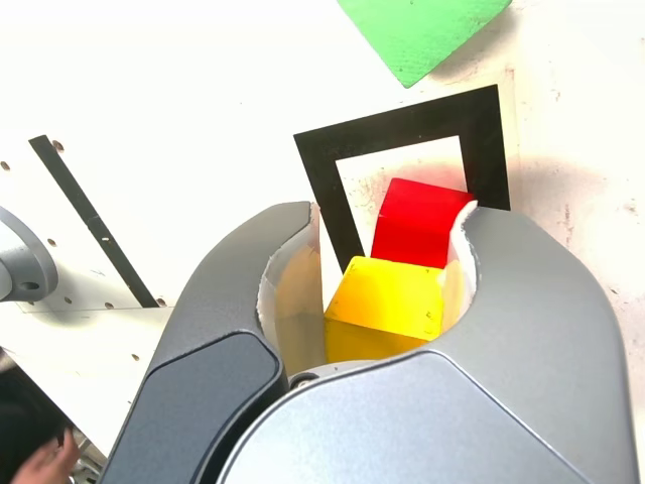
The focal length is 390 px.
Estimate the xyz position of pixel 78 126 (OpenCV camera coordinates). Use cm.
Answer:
(-15.2, -7.3, 24.6)

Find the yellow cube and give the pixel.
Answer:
(388, 300)

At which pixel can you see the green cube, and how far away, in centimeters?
[423, 31], 12.6 centimeters

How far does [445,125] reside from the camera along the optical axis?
178 millimetres

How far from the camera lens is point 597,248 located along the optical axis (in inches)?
7.36

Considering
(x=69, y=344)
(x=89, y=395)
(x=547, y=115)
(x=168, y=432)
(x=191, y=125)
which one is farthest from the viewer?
(x=89, y=395)

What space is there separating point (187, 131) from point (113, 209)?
3.84 inches

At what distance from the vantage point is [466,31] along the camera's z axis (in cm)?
12.3

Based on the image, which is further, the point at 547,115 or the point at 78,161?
the point at 78,161

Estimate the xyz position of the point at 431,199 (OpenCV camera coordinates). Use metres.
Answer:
(0.052, -0.020, 0.183)

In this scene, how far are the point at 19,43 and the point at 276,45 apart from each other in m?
0.161

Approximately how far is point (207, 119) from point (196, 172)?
0.118 feet

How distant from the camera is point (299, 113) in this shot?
0.196 m

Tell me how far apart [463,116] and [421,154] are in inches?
0.99

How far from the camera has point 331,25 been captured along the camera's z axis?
0.560 ft

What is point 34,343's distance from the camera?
0.435m

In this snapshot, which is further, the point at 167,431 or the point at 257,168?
the point at 257,168

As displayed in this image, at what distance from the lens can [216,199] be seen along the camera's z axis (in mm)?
243

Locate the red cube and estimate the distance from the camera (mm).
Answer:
(418,223), 166 mm

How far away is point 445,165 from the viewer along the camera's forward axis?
18.8cm
